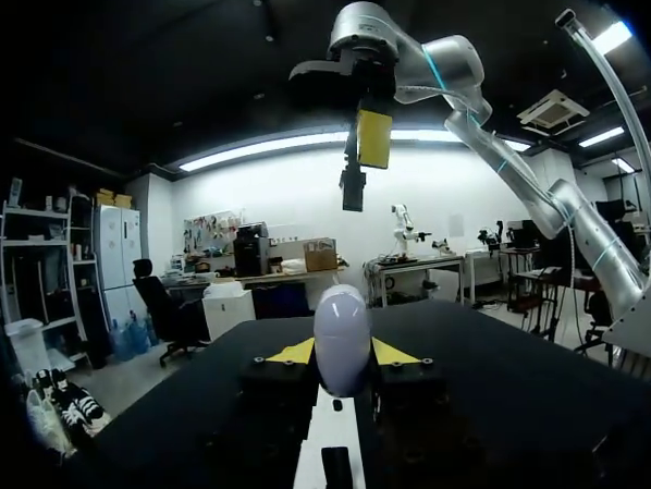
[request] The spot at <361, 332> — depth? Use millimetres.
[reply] 84 mm.
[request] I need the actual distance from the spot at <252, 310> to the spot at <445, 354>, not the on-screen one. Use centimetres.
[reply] 226.1 cm.
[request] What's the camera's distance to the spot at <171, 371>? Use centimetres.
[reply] 156.9 cm.
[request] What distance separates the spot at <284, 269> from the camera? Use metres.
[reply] 2.650 m.
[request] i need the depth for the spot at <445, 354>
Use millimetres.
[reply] 322 mm.
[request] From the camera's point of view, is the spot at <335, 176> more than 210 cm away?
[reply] Yes.
